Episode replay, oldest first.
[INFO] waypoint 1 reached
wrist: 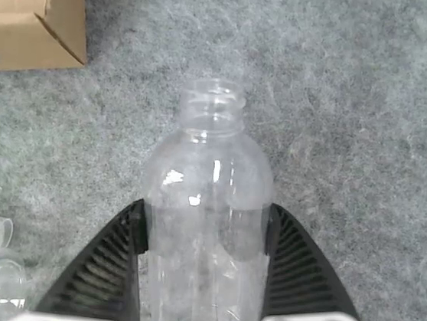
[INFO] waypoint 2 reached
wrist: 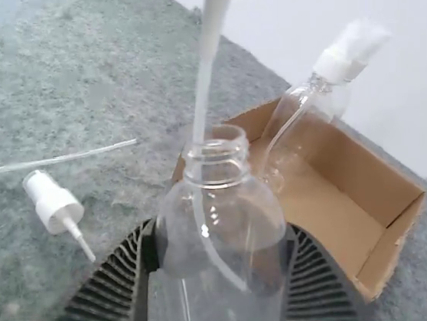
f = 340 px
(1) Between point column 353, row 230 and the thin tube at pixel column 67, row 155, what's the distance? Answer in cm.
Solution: 24.2 cm
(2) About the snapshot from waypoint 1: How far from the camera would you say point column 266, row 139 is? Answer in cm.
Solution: 19.0 cm
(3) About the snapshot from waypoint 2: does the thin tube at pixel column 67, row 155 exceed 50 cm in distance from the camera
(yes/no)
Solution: no
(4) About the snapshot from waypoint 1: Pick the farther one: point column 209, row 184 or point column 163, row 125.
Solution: point column 163, row 125
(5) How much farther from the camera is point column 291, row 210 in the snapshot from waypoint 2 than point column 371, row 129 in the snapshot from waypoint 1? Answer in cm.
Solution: 9.9 cm
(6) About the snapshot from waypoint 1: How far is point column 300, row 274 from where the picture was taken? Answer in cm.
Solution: 9.5 cm
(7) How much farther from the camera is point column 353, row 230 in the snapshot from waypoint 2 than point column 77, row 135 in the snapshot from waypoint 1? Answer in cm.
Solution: 11.3 cm
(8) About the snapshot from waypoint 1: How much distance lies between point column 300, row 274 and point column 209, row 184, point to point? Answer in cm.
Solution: 5.8 cm
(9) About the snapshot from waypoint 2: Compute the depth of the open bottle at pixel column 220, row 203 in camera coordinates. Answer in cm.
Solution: 10.8 cm
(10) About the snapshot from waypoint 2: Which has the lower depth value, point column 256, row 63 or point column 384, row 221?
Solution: point column 384, row 221
